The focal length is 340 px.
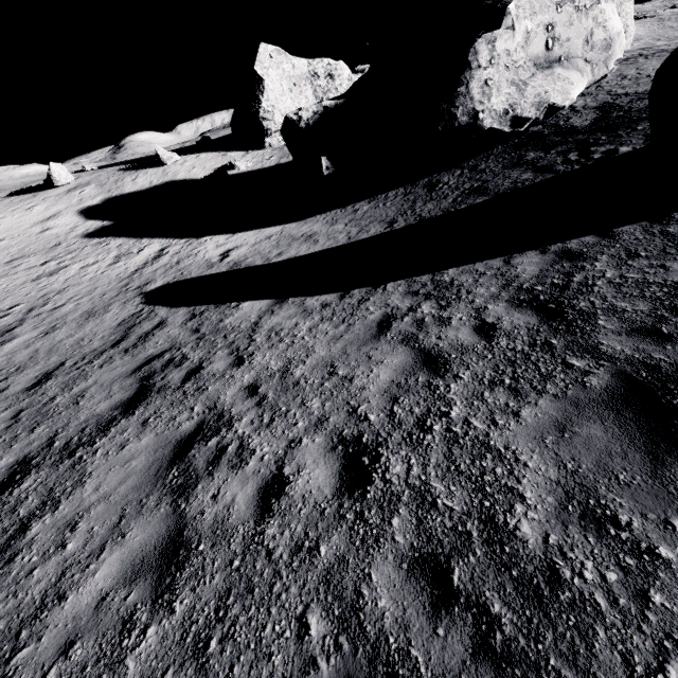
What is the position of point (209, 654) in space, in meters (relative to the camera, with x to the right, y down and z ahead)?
(-1.04, 2.52, 2.71)

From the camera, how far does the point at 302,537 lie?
336 cm

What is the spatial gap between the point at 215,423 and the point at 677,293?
7091 mm

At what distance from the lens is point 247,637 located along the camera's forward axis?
8.98 ft

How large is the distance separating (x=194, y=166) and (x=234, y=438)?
32980 millimetres

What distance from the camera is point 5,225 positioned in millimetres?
24266

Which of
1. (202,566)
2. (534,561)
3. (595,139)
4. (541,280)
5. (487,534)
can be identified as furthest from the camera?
(595,139)

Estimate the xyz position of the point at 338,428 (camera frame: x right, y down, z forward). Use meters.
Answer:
(-0.01, 1.21, 4.57)

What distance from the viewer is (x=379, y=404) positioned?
4.76 meters

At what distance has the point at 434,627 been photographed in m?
2.43

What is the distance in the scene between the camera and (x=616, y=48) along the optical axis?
16.6 m

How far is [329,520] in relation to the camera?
11.3 ft

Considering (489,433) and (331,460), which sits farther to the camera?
(331,460)

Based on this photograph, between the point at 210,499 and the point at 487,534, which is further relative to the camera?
the point at 210,499

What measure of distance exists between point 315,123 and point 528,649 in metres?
20.1

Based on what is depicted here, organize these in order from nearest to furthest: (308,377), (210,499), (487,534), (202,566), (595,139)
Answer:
(487,534) → (202,566) → (210,499) → (308,377) → (595,139)

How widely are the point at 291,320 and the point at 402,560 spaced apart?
615 centimetres

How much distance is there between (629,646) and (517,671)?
2.26 feet

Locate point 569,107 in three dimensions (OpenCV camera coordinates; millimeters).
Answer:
(12510, -12568, 18406)

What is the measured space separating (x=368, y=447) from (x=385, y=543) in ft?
3.93

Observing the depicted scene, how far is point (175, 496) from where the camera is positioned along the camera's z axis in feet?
14.1

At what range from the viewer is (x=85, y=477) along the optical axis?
510 centimetres

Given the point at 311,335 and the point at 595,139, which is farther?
the point at 595,139
